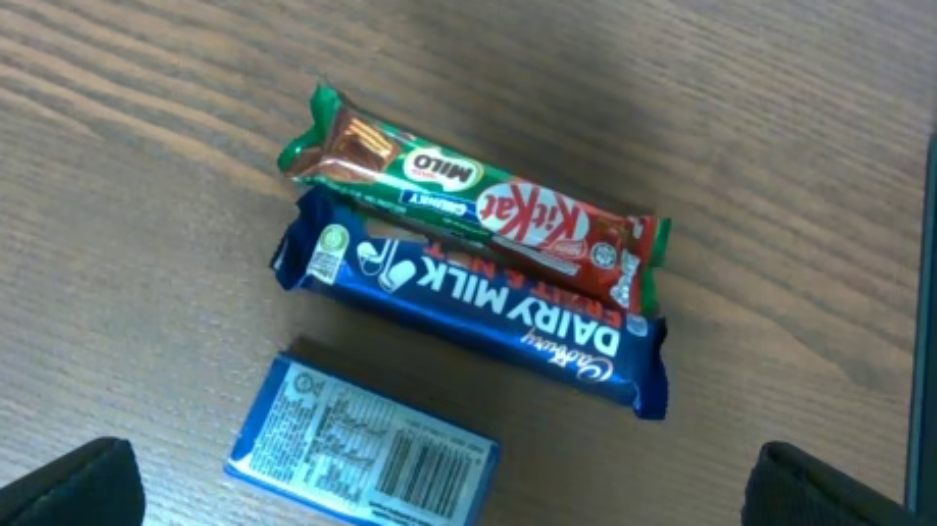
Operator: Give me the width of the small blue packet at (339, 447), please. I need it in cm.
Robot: 3.6 centimeters
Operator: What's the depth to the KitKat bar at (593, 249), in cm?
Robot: 23.2 centimeters
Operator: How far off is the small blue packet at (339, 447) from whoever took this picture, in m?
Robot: 0.199 meters
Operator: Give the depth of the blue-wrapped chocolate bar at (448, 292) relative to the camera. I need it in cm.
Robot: 22.2 centimeters
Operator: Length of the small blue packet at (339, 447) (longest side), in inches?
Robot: 2.9 inches
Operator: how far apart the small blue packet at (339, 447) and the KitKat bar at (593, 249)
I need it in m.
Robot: 0.107 meters
